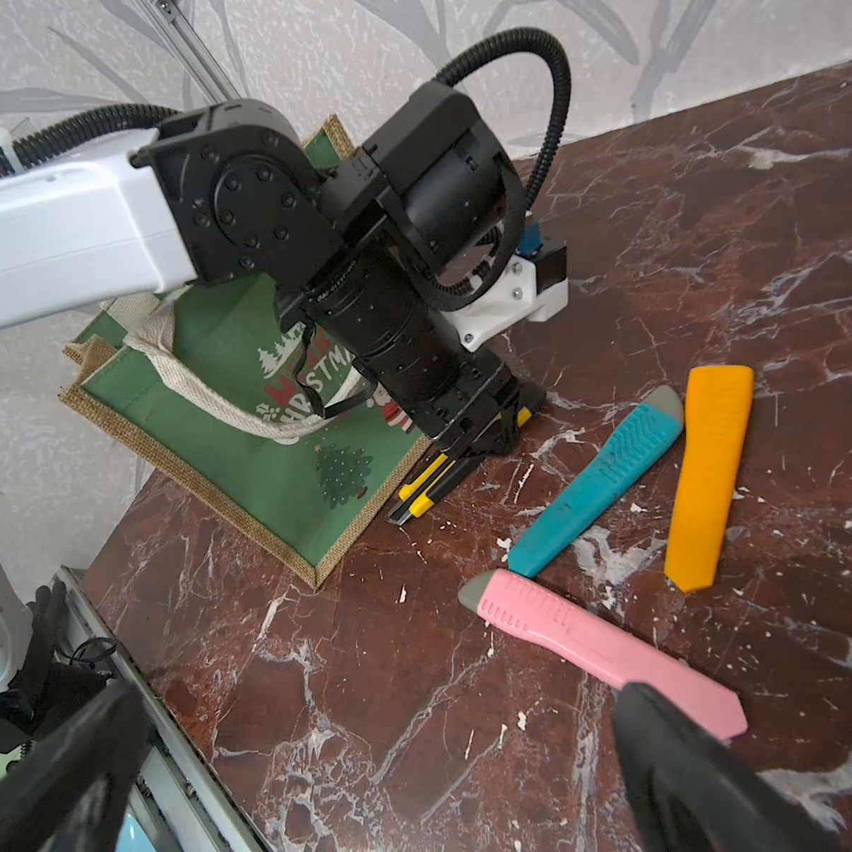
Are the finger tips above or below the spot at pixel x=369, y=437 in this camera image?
Below
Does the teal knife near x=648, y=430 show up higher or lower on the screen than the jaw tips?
Higher
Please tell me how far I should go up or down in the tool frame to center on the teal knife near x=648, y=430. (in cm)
5.5 down
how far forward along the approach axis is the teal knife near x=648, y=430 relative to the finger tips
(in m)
0.223
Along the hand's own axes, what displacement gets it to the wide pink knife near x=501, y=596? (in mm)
81 right; 143 down; 173 forward
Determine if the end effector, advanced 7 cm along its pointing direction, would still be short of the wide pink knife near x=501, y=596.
Yes
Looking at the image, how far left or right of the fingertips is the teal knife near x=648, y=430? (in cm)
18.0 right
